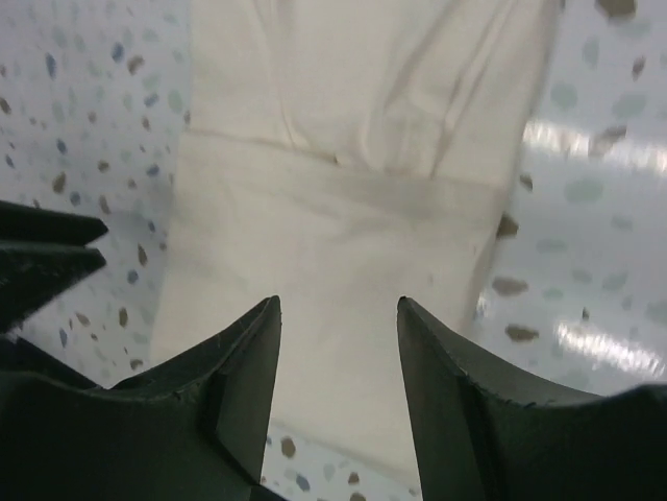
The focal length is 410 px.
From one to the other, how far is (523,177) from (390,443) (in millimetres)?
208

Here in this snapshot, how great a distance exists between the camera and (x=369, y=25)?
0.854 feet

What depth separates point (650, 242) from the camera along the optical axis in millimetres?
221

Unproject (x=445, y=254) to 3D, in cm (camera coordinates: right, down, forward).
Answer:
(6.7, -0.2, 26.6)

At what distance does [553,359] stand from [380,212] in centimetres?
14.3

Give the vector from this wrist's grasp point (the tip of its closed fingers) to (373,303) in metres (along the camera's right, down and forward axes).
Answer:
(0.024, 0.015, 0.142)

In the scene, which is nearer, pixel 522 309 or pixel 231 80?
pixel 522 309

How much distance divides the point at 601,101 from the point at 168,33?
0.312 meters

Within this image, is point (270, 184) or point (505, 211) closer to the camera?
point (505, 211)

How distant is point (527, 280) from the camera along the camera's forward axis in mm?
249

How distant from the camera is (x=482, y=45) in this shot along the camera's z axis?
9.34 inches

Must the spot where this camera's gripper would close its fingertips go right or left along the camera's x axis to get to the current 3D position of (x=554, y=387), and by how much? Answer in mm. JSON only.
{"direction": "right", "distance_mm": 38}

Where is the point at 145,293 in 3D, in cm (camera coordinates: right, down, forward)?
(-18.3, 3.4, 38.0)

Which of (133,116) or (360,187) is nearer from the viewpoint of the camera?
(360,187)

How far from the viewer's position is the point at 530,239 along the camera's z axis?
24.5 centimetres

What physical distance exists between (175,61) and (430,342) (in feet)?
1.070

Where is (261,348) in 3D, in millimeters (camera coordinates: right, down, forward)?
(-22, 25, 111)

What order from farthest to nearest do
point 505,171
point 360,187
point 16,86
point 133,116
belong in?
point 16,86 → point 133,116 → point 360,187 → point 505,171

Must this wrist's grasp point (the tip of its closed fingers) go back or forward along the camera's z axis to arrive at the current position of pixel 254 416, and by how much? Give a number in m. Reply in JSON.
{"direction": "back", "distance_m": 0.044}

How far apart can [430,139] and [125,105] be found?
0.880ft

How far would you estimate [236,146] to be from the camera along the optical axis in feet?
1.034

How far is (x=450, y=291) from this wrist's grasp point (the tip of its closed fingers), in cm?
14.0

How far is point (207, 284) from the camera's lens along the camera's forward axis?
1.144 ft

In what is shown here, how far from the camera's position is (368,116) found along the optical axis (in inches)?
10.66

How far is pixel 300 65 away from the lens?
0.283m

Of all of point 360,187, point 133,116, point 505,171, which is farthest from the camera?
point 133,116

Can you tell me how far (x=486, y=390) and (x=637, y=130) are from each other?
0.220 meters
